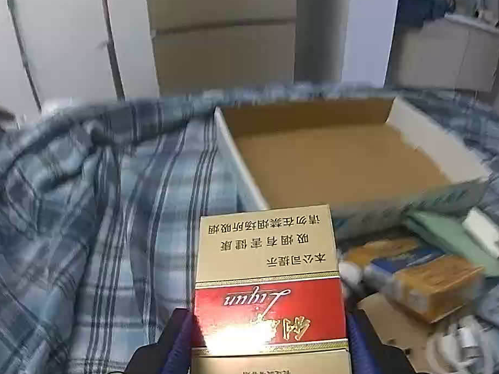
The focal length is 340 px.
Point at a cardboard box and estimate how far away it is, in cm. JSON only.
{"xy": [270, 364], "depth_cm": 10.3}
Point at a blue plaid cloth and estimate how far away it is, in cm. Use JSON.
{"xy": [55, 261], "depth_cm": 21.6}
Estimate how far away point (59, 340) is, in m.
0.184
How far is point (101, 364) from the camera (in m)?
0.184
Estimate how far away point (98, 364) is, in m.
0.184
